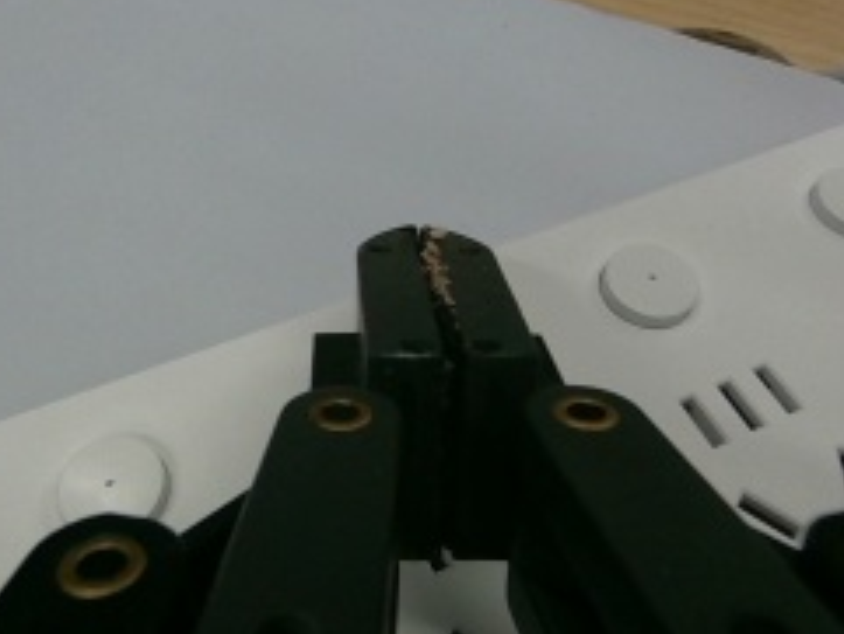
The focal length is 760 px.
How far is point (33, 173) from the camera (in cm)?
18.1
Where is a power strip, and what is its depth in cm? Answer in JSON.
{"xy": [828, 302], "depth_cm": 11.5}
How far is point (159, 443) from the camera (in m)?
0.105
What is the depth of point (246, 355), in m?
0.112
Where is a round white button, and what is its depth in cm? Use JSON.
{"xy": [649, 281], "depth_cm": 11.6}
